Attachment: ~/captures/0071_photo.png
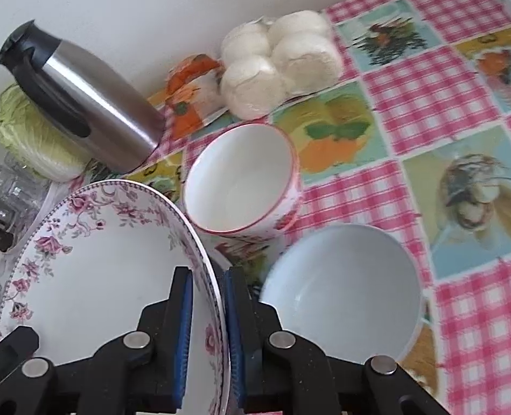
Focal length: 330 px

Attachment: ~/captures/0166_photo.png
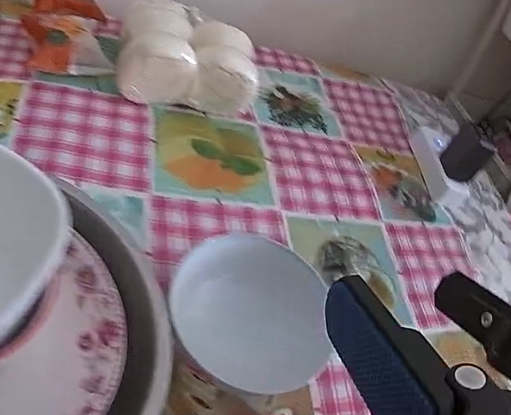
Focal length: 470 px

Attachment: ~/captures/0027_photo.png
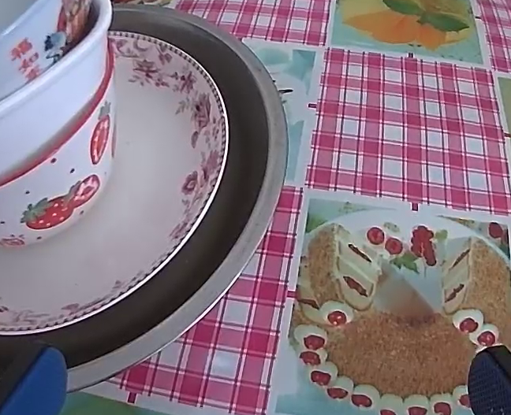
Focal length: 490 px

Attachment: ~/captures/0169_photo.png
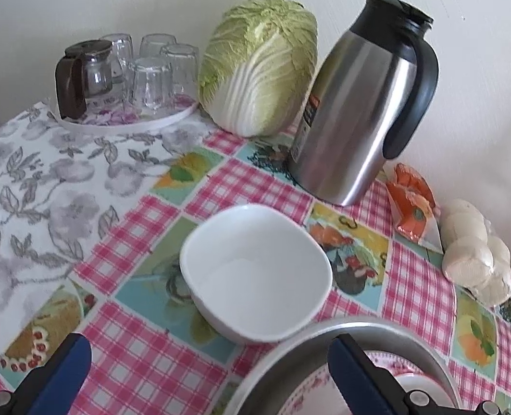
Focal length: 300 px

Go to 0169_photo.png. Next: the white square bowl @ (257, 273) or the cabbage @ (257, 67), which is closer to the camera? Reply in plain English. Between the white square bowl @ (257, 273) and the cabbage @ (257, 67), the one that comes first in depth is the white square bowl.
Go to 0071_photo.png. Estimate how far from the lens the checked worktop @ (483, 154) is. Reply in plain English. The checked worktop @ (483, 154) lies at roughly 24.7cm from the camera.
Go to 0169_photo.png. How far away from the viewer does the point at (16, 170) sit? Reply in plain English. Along the camera's viewing axis, the point at (16, 170) is 29.9cm out.
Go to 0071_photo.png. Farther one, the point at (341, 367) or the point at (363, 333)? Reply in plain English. In terms of distance to the camera, between the point at (341, 367) and the point at (363, 333) the larger belongs to the point at (363, 333).
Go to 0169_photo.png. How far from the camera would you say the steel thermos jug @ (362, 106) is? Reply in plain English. Measured from the camera, the steel thermos jug @ (362, 106) is 30.5cm away.
